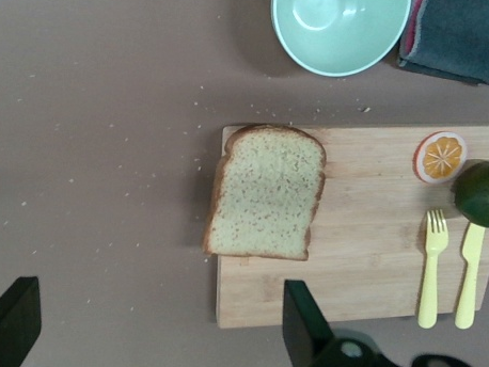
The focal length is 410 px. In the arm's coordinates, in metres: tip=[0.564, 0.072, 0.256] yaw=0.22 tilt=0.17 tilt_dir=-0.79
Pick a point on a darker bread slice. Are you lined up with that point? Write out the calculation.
Darker bread slice: pixel (269, 180)
Going straight down, the gripper lands at: (155, 132)
Error right in the picture ~ 0.109 m
Error up in the picture ~ -0.045 m
Picture right, in the arm's axes = (cos(yaw), sin(yaw)) = (cos(0.22), sin(0.22)) = (0.976, 0.218)
Picture up, in the arm's axes = (-sin(yaw), cos(yaw)) = (-0.218, 0.976)
Move = error right * picture right + error up * picture up = 0.109 * (0.976, 0.218) + (-0.045) * (-0.218, 0.976) = (0.116, -0.020) m
Goal = tip + move = (0.564, 0.072) + (0.116, -0.020) = (0.680, 0.052) m
Length of the move = sqrt(0.116**2 + (-0.020)**2) = 0.118 m
Lined up (within 0.02 m)? 0.118 >= 0.02, so no
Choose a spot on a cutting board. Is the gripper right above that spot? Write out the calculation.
Cutting board: pixel (362, 271)
Going straight down, the gripper lands at: (155, 132)
Error right in the picture ~ 0.230 m
Error up in the picture ~ -0.170 m
Picture right, in the arm's axes = (cos(yaw), sin(yaw)) = (cos(0.22), sin(0.22)) = (0.976, 0.218)
Picture up, in the arm's axes = (-sin(yaw), cos(yaw)) = (-0.218, 0.976)
Move = error right * picture right + error up * picture up = 0.230 * (0.976, 0.218) + (-0.170) * (-0.218, 0.976) = (0.262, -0.116) m
Goal = tip + move = (0.564, 0.072) + (0.262, -0.116) = (0.826, -0.044) m
Length of the move = sqrt(0.262**2 + (-0.116)**2) = 0.287 m
Lined up (within 0.02 m)? 0.287 >= 0.02, so no
